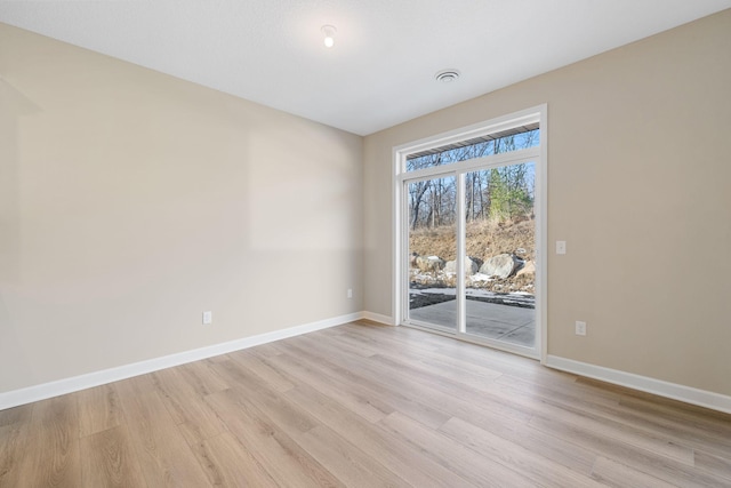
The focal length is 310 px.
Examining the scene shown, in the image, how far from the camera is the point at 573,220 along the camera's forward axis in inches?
107

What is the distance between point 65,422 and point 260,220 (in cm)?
220

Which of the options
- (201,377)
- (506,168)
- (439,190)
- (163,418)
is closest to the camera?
(163,418)

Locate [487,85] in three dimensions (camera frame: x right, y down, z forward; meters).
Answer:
(1.21, -1.58, 3.07)

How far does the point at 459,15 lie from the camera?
83.7 inches

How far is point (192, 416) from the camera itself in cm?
206

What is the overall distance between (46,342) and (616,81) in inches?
192

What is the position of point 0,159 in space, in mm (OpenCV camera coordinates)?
(-2556, -592, 2158)

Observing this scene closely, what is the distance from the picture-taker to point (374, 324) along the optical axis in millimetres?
4305

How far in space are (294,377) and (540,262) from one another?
8.14 feet

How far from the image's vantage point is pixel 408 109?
3.66 m

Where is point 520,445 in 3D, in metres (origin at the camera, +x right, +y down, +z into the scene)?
(0.88, 1.14, 1.75)

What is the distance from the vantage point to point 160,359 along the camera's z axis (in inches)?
110

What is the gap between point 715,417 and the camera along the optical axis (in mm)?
2016

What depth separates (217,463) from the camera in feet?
5.35

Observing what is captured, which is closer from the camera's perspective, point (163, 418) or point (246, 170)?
point (163, 418)

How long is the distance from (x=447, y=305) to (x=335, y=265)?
1577 millimetres

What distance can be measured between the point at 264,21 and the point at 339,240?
8.68ft

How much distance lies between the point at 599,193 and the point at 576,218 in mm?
259

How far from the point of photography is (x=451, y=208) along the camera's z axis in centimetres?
375

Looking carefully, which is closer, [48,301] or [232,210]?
[48,301]

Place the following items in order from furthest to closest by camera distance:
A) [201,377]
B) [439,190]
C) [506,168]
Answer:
[439,190]
[506,168]
[201,377]

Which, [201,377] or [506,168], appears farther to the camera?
[506,168]
